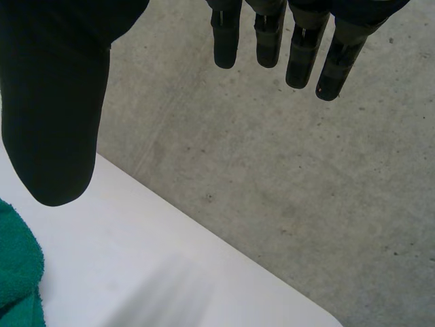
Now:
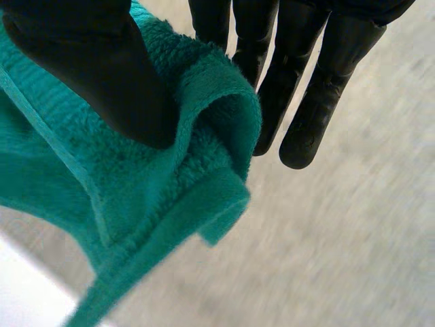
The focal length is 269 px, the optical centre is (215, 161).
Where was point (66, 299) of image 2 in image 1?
[171, 208]
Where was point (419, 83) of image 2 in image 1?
out of view
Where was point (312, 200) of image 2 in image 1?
[387, 110]
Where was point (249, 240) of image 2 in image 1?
[325, 152]
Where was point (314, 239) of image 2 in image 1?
[388, 146]
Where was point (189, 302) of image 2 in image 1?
[273, 207]
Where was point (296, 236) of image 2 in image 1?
[370, 145]
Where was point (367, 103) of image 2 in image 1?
out of view
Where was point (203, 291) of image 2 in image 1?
[284, 197]
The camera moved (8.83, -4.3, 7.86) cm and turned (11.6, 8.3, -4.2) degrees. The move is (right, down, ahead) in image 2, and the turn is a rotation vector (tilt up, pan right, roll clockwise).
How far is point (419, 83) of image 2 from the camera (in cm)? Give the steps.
Same point in image 1: out of view, so can't triangulate
Depth: about 54.6 cm
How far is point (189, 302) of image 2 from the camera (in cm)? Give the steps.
Same point in image 1: (273, 207)
Lens distortion: small
With the camera's turn undone = (273, 207) rotated by (-11.6, -8.3, 4.2) degrees = (230, 267)
Parallax in x = 230 - 189 = 41 px
Pixels from centre = 230 - 215 = 15 px
Depth = (focal length * move right - pixels from centre * move ahead) / parallax = (269 * 8.83 - 15 * 7.86) / 41 = (2375.27 - 117.9) / 41 = 2257.37 / 41 = 55.1 cm
